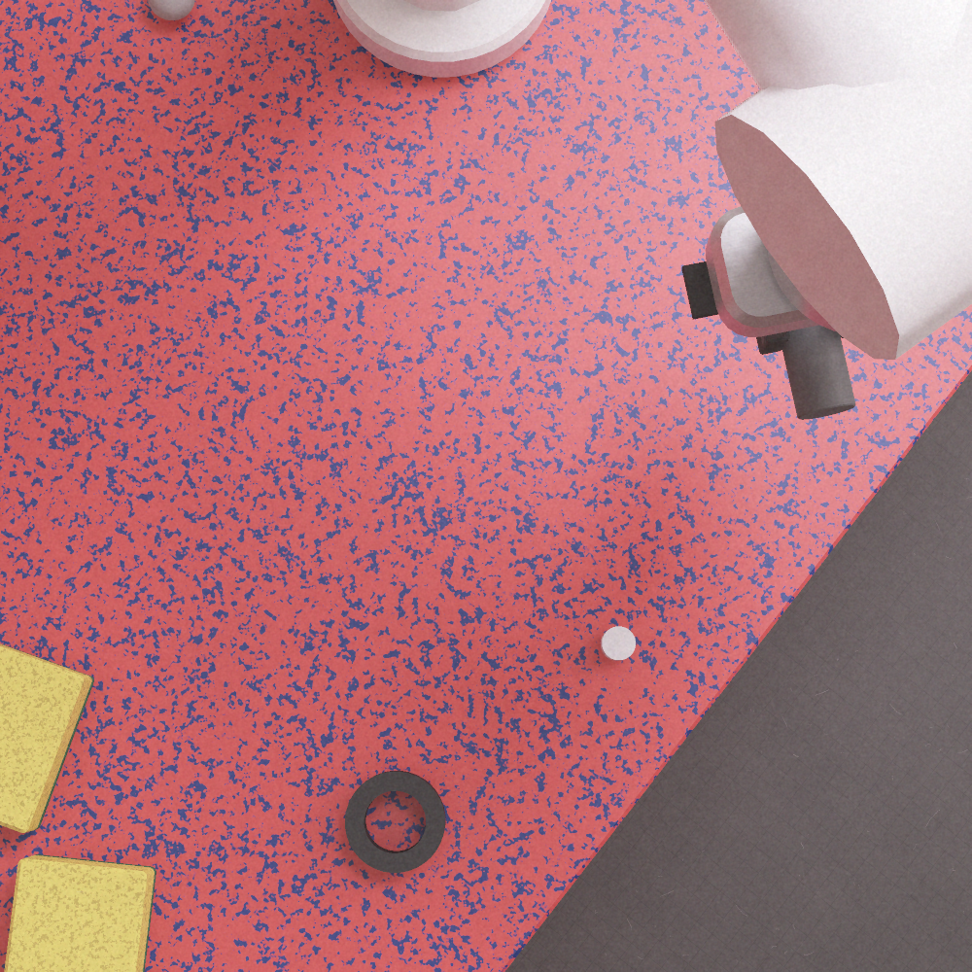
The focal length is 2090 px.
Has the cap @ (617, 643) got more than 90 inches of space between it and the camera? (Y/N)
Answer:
N
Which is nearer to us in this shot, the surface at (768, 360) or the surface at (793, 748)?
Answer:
surface at (768, 360)
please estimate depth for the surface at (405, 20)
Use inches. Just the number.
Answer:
43.7
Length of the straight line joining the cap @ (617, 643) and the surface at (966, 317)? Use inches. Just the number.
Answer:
10.3
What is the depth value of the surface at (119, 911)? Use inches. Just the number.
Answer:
41.7
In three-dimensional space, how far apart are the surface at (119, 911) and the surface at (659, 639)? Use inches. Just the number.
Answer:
12.3
